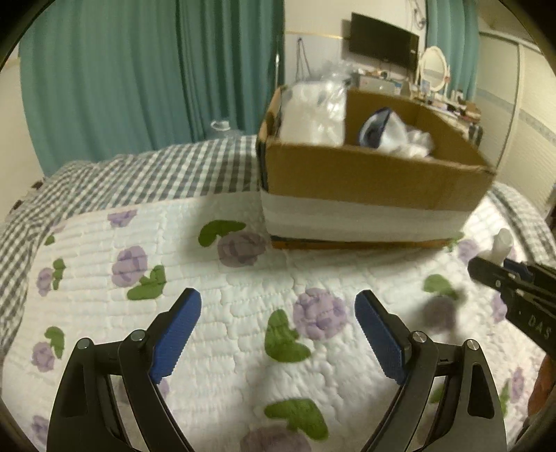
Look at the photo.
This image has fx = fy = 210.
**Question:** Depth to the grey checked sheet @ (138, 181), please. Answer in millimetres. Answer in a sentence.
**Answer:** From where the picture was taken, the grey checked sheet @ (138, 181) is about 294 millimetres away.

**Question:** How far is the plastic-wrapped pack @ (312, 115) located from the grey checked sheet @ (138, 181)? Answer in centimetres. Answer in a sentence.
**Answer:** In the real scene, the plastic-wrapped pack @ (312, 115) and the grey checked sheet @ (138, 181) are separated by 30 centimetres, point to point.

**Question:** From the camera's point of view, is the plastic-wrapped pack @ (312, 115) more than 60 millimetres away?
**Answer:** yes

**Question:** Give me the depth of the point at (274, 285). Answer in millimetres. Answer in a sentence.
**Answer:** The z-distance from the camera to the point at (274, 285) is 189 millimetres.

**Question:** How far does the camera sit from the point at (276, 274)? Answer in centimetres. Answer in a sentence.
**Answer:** The camera sees the point at (276, 274) at a depth of 20 centimetres.

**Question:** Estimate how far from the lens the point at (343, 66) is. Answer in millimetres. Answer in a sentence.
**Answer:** The point at (343, 66) lies at roughly 1333 millimetres from the camera.

